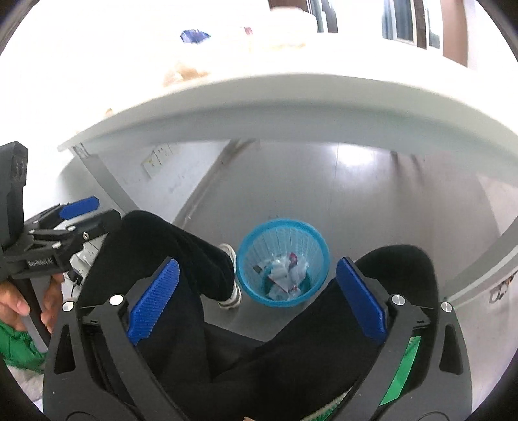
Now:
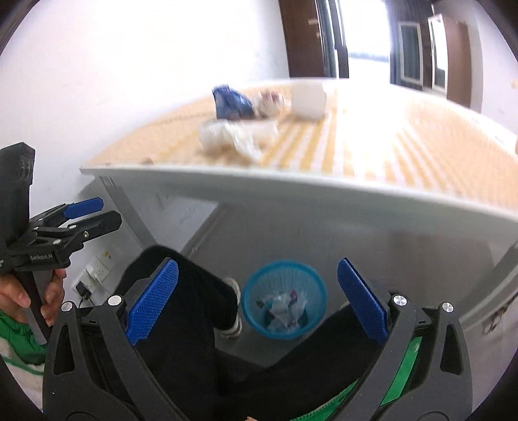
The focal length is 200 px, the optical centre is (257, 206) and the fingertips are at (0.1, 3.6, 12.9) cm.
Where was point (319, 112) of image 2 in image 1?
[299, 39]
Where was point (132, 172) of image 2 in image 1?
[97, 128]
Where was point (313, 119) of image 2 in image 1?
[293, 48]
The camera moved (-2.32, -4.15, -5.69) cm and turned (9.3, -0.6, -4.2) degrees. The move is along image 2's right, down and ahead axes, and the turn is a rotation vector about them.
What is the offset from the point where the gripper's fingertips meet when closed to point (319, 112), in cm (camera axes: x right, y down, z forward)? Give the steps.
Same point in image 1: (299, 39)
Lens distortion: too large to triangulate
Estimated depth ≈ 28.9 cm
Right of the camera ≈ 10.2 cm
Down from the camera ≈ -15.2 cm
Offset = (right, down, depth) - fingertips = (10.2, -15.2, 28.9) - (0.1, 3.6, 12.9) = (10.1, -18.8, 16.0) cm
Would the fingertips close on that exact spot? no
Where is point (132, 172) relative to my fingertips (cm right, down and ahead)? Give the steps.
Same point in image 1: (97, 128)
Lens distortion: too large to triangulate
Estimated depth ≈ 27.7 cm
Right of the camera ≈ -20.4 cm
Down from the camera ≈ -5.4 cm
Offset = (right, down, depth) - fingertips = (-20.4, -5.4, 27.7) - (0.1, 3.6, 12.9) = (-20.5, -9.0, 14.8) cm
Would the fingertips close on that exact spot? no
